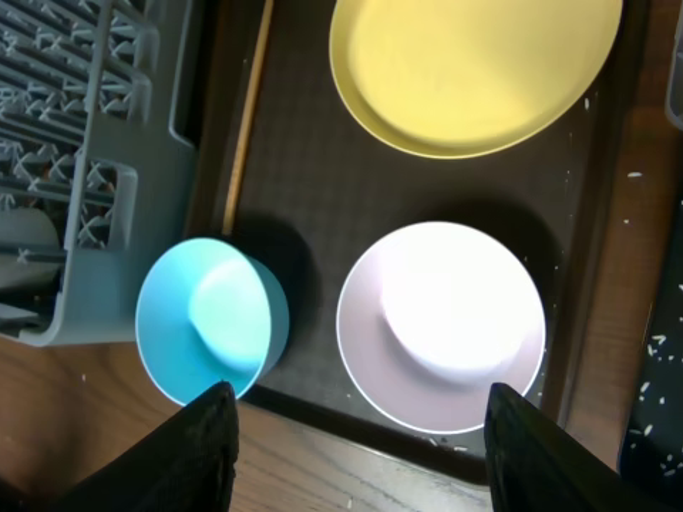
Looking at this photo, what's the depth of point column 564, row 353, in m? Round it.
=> 0.27 m
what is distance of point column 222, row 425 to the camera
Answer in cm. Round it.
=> 9 cm
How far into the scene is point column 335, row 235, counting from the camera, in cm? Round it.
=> 34 cm
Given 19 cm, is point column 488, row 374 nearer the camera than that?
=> No
